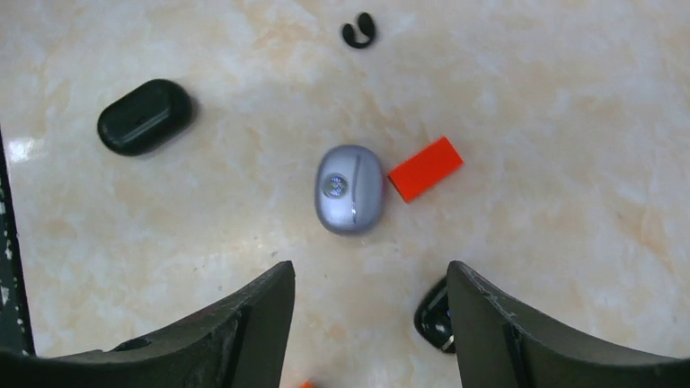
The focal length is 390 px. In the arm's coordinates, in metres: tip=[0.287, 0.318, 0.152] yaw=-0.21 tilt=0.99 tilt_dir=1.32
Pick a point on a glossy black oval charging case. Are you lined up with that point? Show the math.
Glossy black oval charging case: at (146, 117)
Going straight down, the gripper lands at: (361, 268)
Error right in the image ≈ -0.149 m
Error up in the image ≈ 0.101 m
Image right, in the arm's axes = (cos(yaw), sin(yaw)) = (cos(-0.21), sin(-0.21)) = (0.978, -0.208)
Image up, in the arm's axes = (-sin(yaw), cos(yaw)) = (0.208, 0.978)
Move = error right × image right + error up × image up = -0.149 × (0.978, -0.208) + 0.101 × (0.208, 0.978) = (-0.125, 0.130) m
Target = tip + move = (0.287, 0.318) + (-0.125, 0.130) = (0.162, 0.448) m
Length of the move = √((-0.125)² + 0.130²) = 0.180 m
Lined up (within 0.02 m)? 0.180 ≥ 0.02, so no
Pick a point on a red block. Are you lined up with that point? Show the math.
Red block: at (413, 177)
Going straight down, the gripper lands at: (361, 268)
Error right in the image ≈ 0.036 m
Error up in the image ≈ 0.064 m
Image right, in the arm's axes = (cos(yaw), sin(yaw)) = (cos(-0.21), sin(-0.21)) = (0.978, -0.208)
Image up, in the arm's axes = (-sin(yaw), cos(yaw)) = (0.208, 0.978)
Move = error right × image right + error up × image up = 0.036 × (0.978, -0.208) + 0.064 × (0.208, 0.978) = (0.049, 0.055) m
Target = tip + move = (0.287, 0.318) + (0.049, 0.055) = (0.336, 0.373) m
Length of the move = √(0.049² + 0.055²) = 0.074 m
Lined up (within 0.02 m)? 0.074 ≥ 0.02, so no
